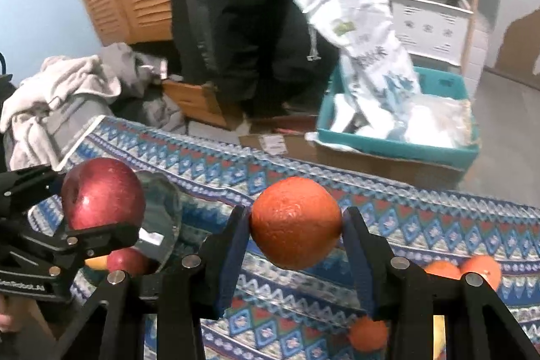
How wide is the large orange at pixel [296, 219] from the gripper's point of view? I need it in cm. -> About 4.2 cm across.
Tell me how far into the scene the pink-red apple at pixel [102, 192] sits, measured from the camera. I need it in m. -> 0.131 m or so.
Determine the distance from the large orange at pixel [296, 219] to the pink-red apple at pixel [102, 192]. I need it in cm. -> 12.6 cm
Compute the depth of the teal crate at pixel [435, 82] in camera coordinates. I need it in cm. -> The depth is 60.6 cm.
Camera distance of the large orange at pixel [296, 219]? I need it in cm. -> Maybe 11.1 cm.
